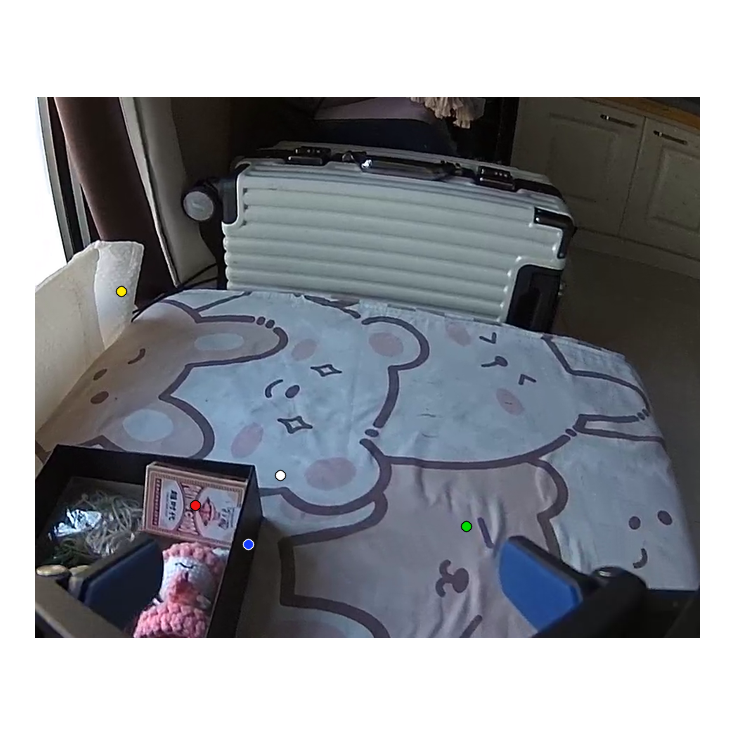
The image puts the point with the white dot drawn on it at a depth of 47.9 cm.
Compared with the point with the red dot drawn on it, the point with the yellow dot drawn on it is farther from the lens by 22.7 cm.
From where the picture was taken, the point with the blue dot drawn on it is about 39.5 cm away.
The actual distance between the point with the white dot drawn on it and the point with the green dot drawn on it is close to 17.8 cm.
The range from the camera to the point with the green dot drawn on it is 44.3 cm.
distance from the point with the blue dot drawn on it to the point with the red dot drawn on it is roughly 5.4 cm
